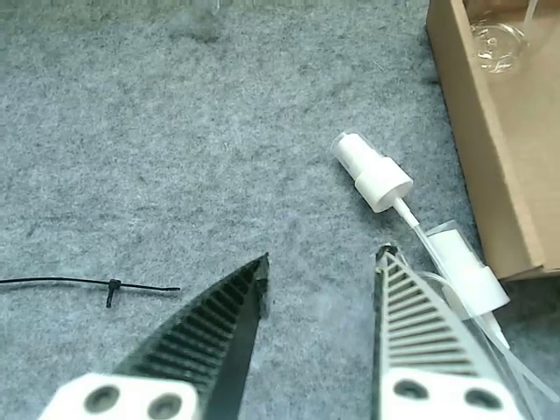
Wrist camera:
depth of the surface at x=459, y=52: 7.1 inches
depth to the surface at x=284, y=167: 8.3 inches
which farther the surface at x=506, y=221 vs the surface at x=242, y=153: the surface at x=242, y=153
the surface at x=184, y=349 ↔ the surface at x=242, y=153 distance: 5.5 inches
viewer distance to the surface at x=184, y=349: 3.6 inches
